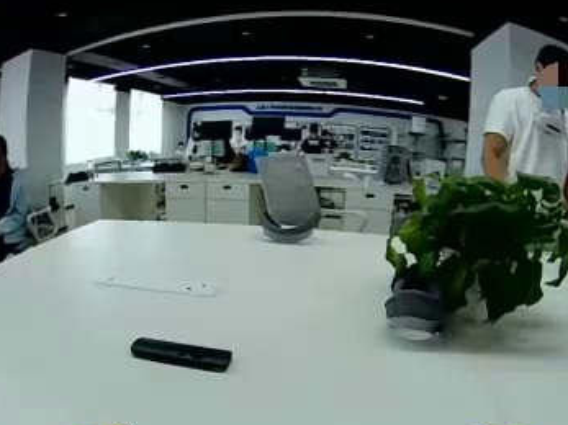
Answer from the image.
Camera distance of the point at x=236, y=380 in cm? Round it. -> 40 centimetres or so.
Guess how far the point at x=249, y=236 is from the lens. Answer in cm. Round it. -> About 110 centimetres.
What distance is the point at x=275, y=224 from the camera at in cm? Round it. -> About 106 centimetres.
